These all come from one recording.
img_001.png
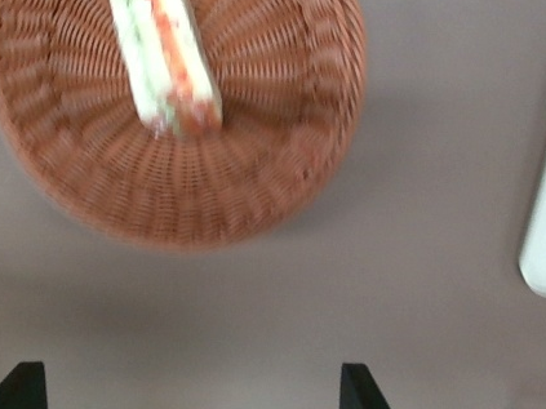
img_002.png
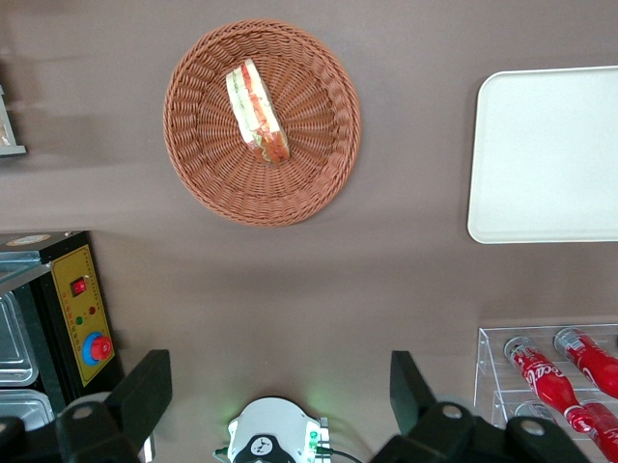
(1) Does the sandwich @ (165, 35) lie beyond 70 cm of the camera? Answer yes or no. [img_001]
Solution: no
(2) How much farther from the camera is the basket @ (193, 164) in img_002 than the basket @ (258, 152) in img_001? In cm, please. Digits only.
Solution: 14.7
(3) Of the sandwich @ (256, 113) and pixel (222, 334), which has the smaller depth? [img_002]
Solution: sandwich @ (256, 113)
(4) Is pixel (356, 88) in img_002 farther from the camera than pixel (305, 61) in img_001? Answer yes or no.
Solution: yes
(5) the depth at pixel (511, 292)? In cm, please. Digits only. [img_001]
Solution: 51.8
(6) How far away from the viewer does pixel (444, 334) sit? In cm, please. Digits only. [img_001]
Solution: 53.6
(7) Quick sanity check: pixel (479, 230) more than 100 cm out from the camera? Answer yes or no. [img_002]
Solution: no
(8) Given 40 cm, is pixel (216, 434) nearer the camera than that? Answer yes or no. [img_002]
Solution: no
